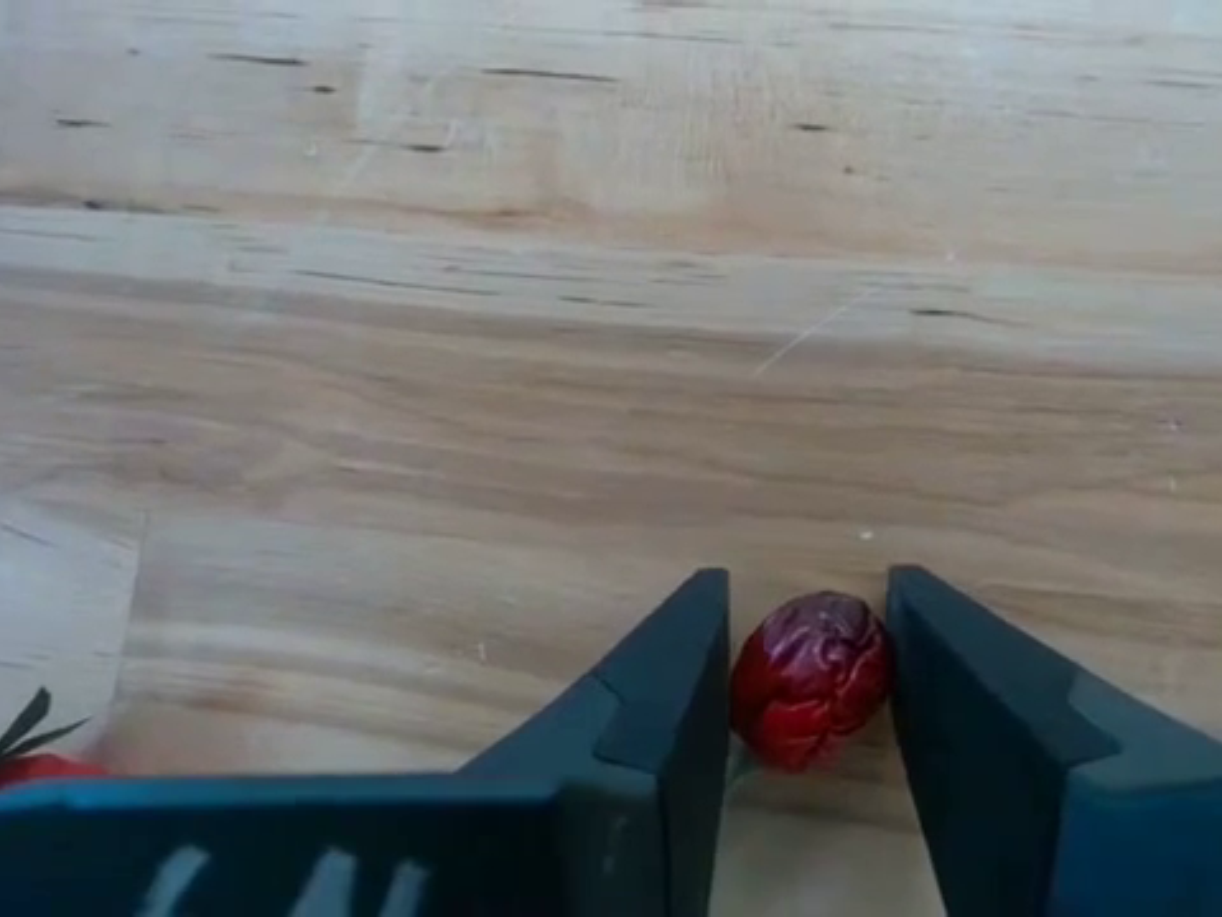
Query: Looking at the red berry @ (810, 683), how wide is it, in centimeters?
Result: About 2.1 cm.
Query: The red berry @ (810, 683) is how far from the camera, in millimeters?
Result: About 95 mm.
